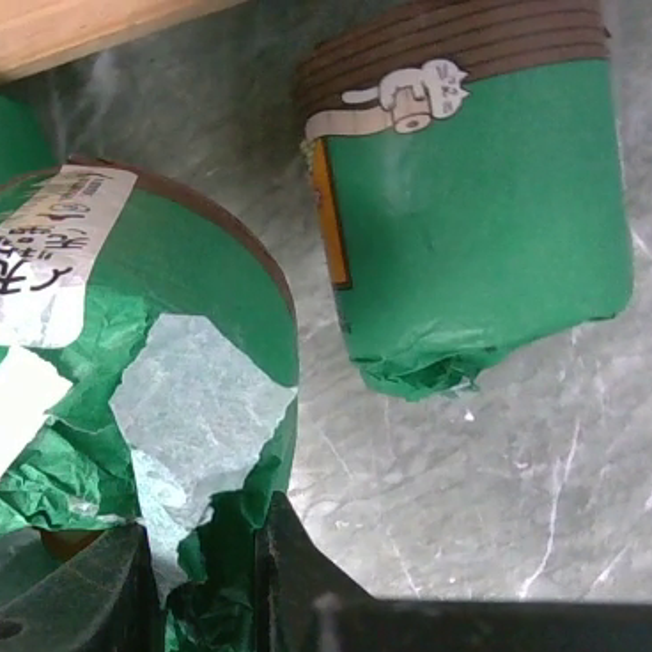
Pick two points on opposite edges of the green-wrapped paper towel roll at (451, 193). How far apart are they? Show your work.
Actual size ≈ 10.4 cm
Endpoints: (321, 217), (619, 163)
Apparent size = sqrt((619 - 321)^2 + (217 - 163)^2) = 303 px
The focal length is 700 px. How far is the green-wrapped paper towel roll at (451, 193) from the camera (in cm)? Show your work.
Distance = focal length * actual size / apparent size = 700 * 10.4 / 303 = 24.0 cm
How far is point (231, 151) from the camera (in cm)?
33.6
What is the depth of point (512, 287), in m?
0.237
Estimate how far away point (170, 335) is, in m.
0.110
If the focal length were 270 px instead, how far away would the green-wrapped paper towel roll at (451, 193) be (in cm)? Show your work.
Distance = focal length * actual size / apparent size = 270 * 10.4 / 303 = 9.3 cm
